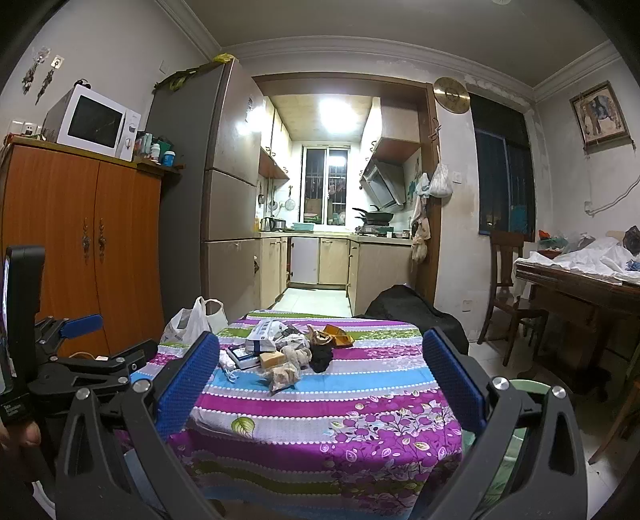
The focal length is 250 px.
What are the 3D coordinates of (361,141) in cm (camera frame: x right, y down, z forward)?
(59.5, -195.2, 351.9)

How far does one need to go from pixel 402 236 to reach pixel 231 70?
1984 millimetres

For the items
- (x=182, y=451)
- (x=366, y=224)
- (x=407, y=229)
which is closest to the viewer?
(x=182, y=451)

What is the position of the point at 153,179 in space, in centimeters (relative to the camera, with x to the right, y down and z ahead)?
(-79.3, -39.7, 89.8)

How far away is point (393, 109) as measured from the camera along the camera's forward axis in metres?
1.799

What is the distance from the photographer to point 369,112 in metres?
2.517

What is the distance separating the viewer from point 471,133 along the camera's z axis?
1.522 metres

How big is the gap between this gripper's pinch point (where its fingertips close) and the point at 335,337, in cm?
50.4

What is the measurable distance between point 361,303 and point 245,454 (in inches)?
70.08

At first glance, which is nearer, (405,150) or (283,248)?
(405,150)

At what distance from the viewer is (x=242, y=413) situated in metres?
0.340

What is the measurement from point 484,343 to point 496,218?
3.409 ft

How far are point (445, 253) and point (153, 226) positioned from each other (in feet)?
5.996

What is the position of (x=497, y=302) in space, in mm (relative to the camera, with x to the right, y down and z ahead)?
(1303, 286, 1486)

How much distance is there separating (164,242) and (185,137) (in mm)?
567

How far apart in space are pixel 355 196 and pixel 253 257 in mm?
2646

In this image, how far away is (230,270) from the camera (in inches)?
51.28

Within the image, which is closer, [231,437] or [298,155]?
[231,437]

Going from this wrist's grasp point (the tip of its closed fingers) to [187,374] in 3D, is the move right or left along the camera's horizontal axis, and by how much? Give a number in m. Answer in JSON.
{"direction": "left", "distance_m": 0.058}

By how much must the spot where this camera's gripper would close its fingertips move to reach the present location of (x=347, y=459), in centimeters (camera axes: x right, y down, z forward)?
(3.3, 23.5, 13.2)

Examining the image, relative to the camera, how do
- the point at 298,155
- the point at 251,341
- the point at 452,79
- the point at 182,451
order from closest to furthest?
the point at 182,451, the point at 251,341, the point at 452,79, the point at 298,155

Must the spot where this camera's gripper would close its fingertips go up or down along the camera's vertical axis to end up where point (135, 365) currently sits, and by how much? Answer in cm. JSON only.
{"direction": "down", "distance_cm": 4.1}

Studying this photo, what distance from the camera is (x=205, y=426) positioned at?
305 millimetres

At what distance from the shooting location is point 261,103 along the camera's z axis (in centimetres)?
140.6

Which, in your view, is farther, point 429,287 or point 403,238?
point 403,238

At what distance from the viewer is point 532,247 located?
1.591 meters

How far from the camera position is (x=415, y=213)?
178.8 cm
